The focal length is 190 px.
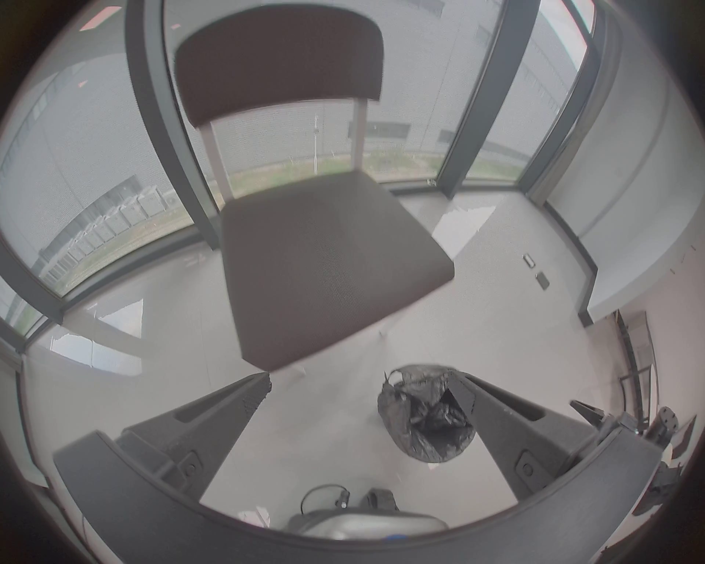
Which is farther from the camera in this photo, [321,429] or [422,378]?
[321,429]

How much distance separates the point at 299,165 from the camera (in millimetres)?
795

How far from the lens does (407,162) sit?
1.026 m

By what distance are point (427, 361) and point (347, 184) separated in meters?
0.658

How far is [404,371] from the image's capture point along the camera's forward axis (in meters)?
0.416

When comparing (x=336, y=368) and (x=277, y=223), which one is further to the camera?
(x=336, y=368)

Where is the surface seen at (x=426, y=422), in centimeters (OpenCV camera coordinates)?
(20.4, 38.1, 42.8)

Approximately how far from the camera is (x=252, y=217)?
319mm

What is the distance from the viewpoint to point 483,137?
0.808 metres

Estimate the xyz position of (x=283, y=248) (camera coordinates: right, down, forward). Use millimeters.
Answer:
(-109, -56, 290)

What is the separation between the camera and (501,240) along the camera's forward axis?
3.589ft

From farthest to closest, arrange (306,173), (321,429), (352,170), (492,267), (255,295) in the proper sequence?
(492,267) → (306,173) → (321,429) → (352,170) → (255,295)

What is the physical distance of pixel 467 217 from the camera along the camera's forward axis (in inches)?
45.45

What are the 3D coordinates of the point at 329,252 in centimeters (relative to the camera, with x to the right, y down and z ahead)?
(-3.5, -4.8, 29.4)

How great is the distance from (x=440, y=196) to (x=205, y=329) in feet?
5.176

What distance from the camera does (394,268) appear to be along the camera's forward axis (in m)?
0.294

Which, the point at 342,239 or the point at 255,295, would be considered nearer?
the point at 255,295

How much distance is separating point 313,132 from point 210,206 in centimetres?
56.4

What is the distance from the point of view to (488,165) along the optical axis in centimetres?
124.4

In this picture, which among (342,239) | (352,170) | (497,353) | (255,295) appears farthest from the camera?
(497,353)

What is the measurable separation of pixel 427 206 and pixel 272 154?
37.19 inches

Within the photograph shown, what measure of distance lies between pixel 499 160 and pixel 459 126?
0.762 meters

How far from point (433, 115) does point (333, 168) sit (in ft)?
2.125
